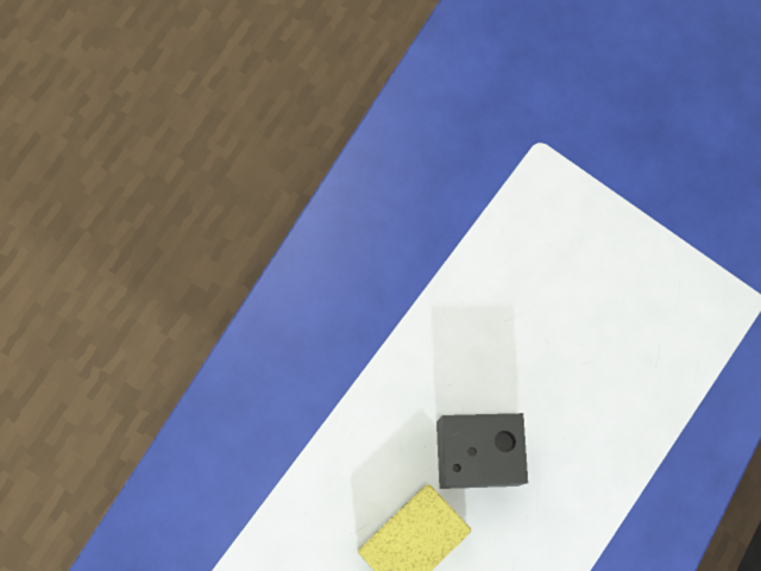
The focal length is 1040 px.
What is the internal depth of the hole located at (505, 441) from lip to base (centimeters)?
1.8 cm

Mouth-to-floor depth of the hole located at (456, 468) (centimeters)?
1.4 cm

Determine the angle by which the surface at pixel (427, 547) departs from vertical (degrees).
90°

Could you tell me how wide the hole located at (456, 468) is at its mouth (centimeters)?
0.8 cm

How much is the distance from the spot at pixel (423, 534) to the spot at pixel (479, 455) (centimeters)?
8.8 cm

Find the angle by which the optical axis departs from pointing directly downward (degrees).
14°

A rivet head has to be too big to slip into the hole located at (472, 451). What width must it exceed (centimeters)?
0.8 cm

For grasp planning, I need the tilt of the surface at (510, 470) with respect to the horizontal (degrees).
0°

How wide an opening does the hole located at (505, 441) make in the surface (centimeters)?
2.0 cm

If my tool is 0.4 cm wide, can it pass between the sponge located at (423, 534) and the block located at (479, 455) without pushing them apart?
yes

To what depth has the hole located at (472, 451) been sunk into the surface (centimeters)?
0.6 cm

